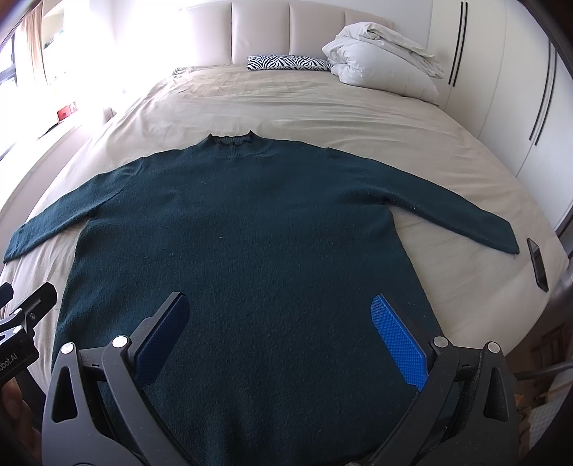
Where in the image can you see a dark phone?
(537, 264)

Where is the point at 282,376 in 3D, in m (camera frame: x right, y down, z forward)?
(0.001, 0.126, 0.166)

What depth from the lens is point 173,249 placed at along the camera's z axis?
24.8 centimetres

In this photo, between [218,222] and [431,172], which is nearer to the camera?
[218,222]

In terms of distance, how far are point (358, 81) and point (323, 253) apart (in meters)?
1.039

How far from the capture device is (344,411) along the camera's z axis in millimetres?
142

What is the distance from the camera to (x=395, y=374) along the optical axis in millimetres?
162

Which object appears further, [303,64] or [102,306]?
[303,64]

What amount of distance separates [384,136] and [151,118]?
26.97 inches

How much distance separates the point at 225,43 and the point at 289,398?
184.6 centimetres

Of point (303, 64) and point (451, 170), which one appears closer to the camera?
point (451, 170)

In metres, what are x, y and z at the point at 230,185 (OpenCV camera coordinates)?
(-0.079, -0.071, 0.331)

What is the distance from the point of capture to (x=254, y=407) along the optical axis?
0.145 m

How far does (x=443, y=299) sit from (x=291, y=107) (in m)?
0.629

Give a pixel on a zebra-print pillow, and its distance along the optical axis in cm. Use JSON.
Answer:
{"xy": [287, 63], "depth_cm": 112.7}

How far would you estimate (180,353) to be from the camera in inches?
6.72

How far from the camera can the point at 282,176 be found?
0.351 metres

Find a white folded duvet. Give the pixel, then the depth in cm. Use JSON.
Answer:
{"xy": [380, 61], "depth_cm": 77.4}

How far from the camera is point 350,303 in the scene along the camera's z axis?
216 mm

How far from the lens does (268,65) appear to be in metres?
1.129

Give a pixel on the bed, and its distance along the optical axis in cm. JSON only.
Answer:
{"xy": [322, 108], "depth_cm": 61.7}
